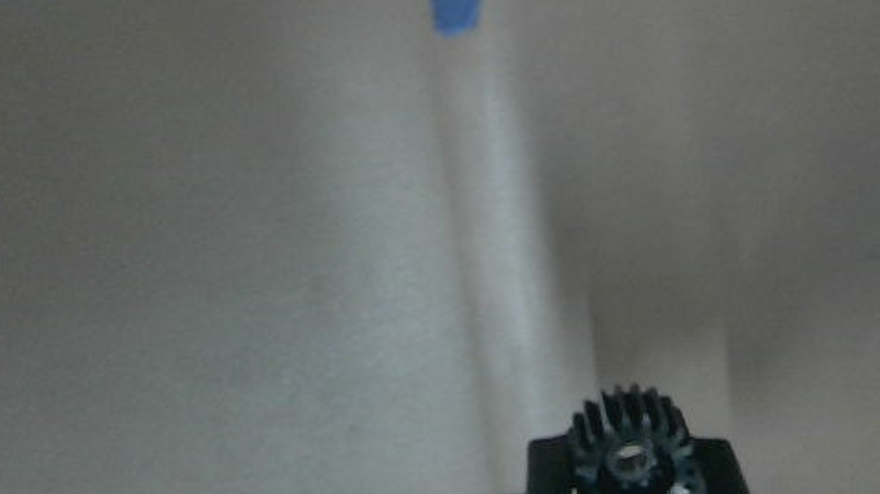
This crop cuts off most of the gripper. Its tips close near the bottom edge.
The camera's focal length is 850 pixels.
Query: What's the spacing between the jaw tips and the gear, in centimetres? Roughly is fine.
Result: 2 cm away.
